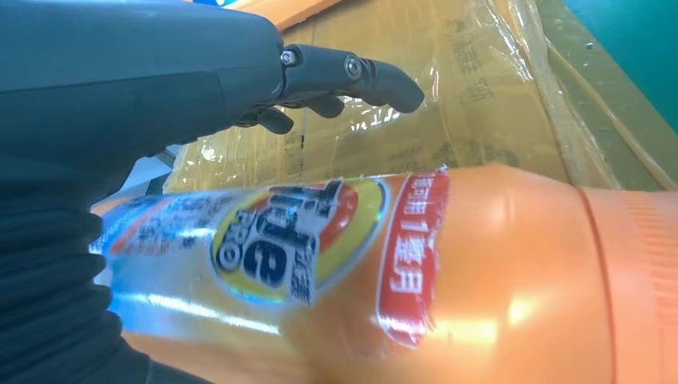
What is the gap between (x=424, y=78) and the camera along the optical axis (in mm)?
236

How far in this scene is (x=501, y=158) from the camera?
0.584 feet
